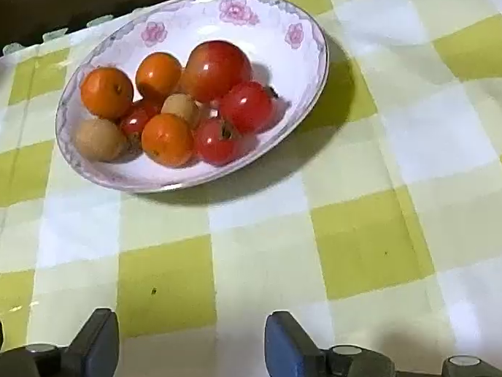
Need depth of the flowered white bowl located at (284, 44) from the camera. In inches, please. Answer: 14.1 inches.
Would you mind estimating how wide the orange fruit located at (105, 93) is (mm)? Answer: 33 millimeters.
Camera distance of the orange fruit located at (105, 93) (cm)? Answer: 32.4 centimeters.
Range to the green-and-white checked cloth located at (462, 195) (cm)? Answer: 26.2 centimeters.
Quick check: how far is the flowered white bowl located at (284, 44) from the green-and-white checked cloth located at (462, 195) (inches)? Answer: 6.3 inches.
